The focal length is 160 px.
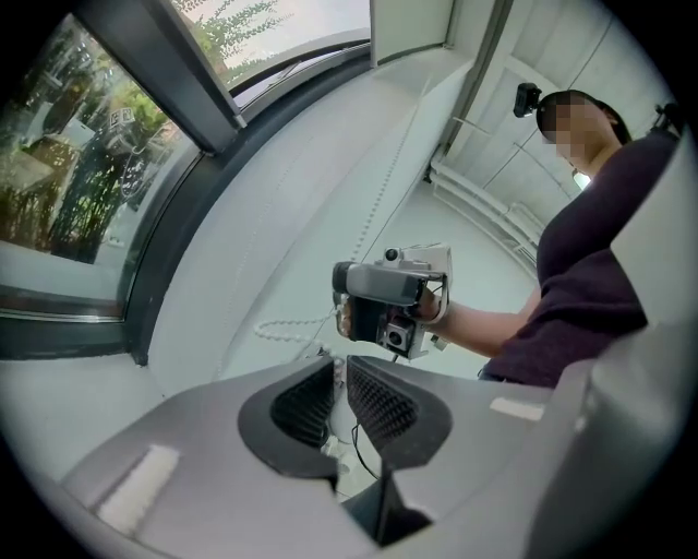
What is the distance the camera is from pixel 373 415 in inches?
2.88

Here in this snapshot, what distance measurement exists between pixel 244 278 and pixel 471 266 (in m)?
2.225

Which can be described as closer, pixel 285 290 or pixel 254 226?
pixel 254 226

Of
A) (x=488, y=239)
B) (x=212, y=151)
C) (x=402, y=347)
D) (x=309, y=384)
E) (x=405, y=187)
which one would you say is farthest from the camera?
(x=488, y=239)

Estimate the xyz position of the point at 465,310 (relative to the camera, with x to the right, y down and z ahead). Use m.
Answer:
(0.193, 0.055, 0.226)

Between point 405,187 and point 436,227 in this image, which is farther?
point 436,227

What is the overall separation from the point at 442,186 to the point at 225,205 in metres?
2.072

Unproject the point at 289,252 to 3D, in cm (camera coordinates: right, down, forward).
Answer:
(-8.7, -3.7, 25.3)

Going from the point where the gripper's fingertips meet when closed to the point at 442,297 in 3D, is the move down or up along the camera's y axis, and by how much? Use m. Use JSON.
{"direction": "up", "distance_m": 0.030}

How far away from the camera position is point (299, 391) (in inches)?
2.59

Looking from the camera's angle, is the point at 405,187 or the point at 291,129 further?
the point at 405,187

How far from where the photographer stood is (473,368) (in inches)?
58.77

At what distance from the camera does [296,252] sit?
0.273 meters

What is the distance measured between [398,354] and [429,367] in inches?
72.43

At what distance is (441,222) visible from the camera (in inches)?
70.50

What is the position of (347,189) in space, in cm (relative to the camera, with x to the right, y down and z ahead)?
(0.6, -16.7, 29.6)

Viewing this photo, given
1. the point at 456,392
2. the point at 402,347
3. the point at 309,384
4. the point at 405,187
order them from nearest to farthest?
the point at 456,392 → the point at 309,384 → the point at 402,347 → the point at 405,187

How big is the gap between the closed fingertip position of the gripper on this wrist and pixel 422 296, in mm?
106

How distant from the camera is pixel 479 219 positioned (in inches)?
65.87

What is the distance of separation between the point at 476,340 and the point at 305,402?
27.9cm

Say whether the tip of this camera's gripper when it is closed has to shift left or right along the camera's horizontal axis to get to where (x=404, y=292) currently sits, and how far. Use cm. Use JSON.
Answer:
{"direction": "right", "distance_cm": 4.4}

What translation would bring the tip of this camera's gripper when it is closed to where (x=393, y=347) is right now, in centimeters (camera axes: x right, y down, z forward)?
(5.4, 3.7, 8.4)

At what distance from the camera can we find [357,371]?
0.295ft

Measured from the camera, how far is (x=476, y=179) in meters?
1.514

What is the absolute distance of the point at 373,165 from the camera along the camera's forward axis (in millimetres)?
329

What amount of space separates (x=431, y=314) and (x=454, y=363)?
2.005 metres

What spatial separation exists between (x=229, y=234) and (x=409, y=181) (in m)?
1.133
